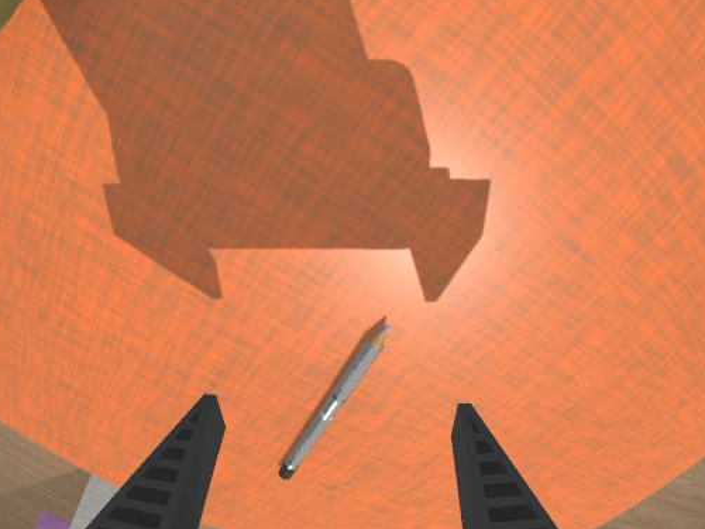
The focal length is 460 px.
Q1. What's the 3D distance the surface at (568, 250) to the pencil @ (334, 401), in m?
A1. 0.114

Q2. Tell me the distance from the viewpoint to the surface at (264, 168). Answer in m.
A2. 0.144

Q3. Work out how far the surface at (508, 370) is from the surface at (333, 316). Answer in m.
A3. 0.081

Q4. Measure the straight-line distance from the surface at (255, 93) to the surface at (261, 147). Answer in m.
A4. 0.017

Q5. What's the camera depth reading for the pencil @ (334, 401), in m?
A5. 0.191

